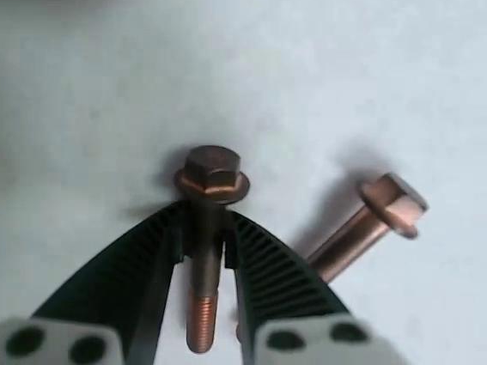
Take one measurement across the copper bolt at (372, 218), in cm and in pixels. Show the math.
Real size ≈ 3.3 cm
Edge pixels: (322, 244), (418, 195)
Apparent size = √((418 − 322)² + (244 − 195)²) = 108 px
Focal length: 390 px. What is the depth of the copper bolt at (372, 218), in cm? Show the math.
Distance = focal length × real size ÷ apparent size = 390 × 3.3 ÷ 108 = 11.9 cm
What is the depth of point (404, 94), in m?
0.108
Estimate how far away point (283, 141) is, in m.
0.114
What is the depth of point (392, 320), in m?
0.142
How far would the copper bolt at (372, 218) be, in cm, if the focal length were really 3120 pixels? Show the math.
Distance = focal length × real size ÷ apparent size = 3120 × 3.3 ÷ 108 = 95.3 cm
